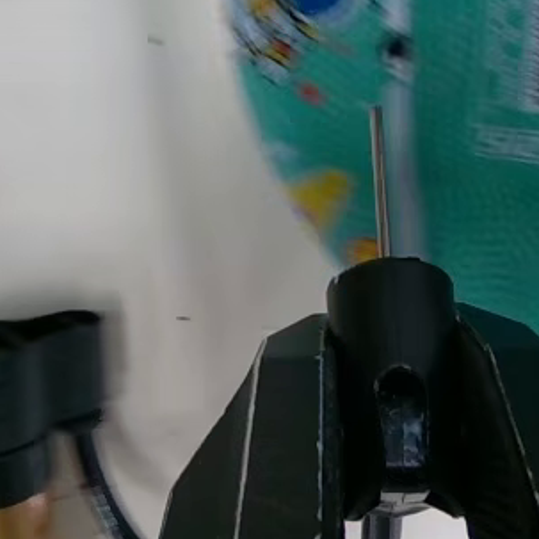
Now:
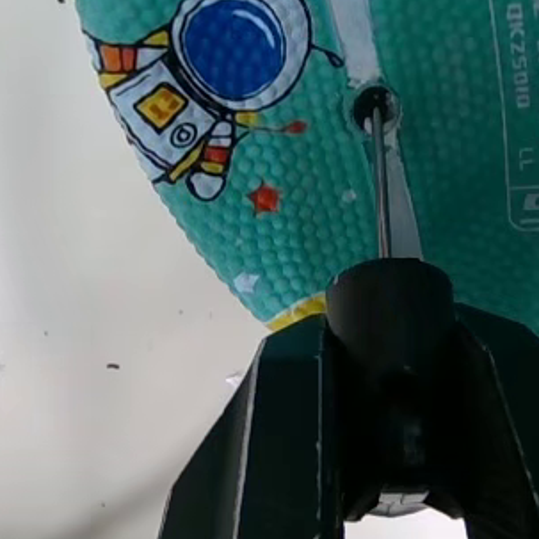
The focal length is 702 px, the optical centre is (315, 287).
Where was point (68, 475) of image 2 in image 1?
[155, 382]
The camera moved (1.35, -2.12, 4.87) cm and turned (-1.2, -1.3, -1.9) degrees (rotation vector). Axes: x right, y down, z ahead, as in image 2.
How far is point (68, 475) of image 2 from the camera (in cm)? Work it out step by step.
Same point in image 1: (155, 382)
Lens distortion: small
Without the rotation = (155, 382) rotated by (1.2, 1.3, 1.9) degrees = (169, 362)
Disparity in y = 362 - 475 = -113 px
Pixels from centre = 362 - 287 = 75 px
Depth = (focal length * move down - pixels from centre * move ahead) / disparity = (702 * (-2.12) - 75 * 4.87) / (-113) = (-1488.24 - 365.25) / (-113) = -1853.49 / (-113) = 16.4 cm
